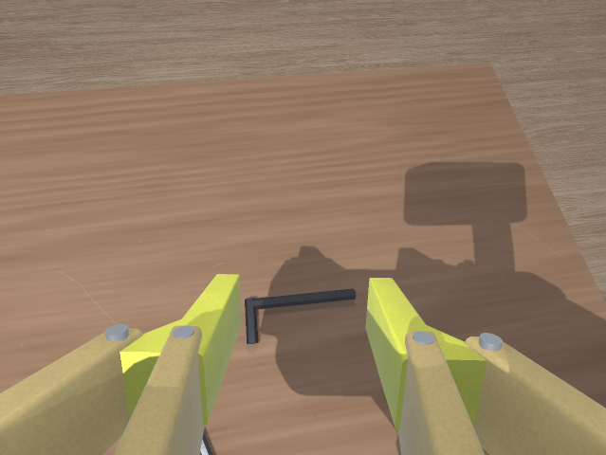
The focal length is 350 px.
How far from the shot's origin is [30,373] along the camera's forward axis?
7.03 inches

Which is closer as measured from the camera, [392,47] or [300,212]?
[300,212]

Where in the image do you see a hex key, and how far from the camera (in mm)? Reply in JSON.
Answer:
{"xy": [287, 301], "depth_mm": 195}

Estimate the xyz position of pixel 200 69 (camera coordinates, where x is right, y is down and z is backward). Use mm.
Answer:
(-421, -648, -1426)

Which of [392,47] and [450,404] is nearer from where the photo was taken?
[450,404]

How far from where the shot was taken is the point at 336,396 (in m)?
0.182

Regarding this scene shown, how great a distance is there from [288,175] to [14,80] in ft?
5.461

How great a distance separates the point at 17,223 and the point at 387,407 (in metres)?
0.238

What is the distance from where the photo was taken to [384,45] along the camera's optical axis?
5.065 feet

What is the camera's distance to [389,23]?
1.601 metres

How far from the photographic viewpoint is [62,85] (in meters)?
1.352

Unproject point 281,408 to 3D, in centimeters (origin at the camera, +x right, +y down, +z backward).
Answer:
(-1.1, 9.3, -17.9)

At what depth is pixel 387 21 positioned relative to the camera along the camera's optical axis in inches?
63.21

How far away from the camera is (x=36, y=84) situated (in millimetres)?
1347

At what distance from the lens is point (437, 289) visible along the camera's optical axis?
20.8 centimetres

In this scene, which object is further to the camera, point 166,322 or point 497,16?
point 497,16

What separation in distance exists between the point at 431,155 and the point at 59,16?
189.7 cm

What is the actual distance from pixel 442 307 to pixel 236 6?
178.3 cm
